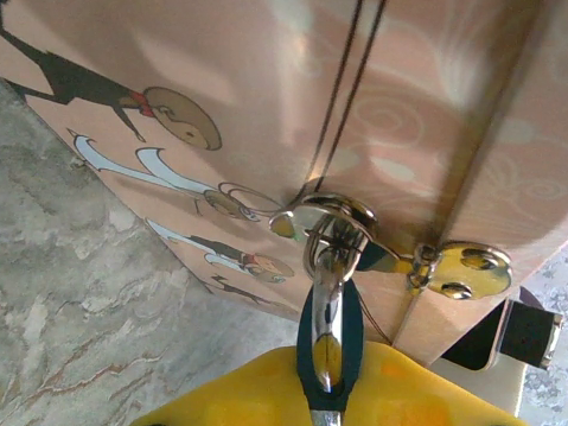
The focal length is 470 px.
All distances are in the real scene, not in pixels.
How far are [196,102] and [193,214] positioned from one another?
1.78 inches

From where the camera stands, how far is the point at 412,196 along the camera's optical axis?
0.209 ft

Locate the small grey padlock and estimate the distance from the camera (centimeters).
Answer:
(334, 322), 7.7 centimeters

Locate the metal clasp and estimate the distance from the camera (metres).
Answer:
(344, 228), 0.076 metres

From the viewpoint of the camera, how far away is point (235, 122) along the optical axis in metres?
0.063

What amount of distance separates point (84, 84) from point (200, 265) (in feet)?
0.282

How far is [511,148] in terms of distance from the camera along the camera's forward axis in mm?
47

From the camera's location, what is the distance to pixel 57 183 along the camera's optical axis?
0.093 meters

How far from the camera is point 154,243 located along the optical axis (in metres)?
0.135

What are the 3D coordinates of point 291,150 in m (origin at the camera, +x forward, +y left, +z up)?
(0.064, -0.001, 0.009)

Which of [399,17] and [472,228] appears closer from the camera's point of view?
[399,17]

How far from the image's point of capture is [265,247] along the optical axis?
0.357 ft

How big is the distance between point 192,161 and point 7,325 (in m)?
0.049

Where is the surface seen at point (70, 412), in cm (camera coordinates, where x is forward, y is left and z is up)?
(11.8, 5.2, -4.9)

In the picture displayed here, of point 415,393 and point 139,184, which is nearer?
point 415,393

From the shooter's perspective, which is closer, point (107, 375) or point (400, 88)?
point (400, 88)

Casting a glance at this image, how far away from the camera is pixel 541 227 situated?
0.191ft

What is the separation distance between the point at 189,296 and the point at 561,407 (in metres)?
0.629

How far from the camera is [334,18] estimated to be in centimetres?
4.2
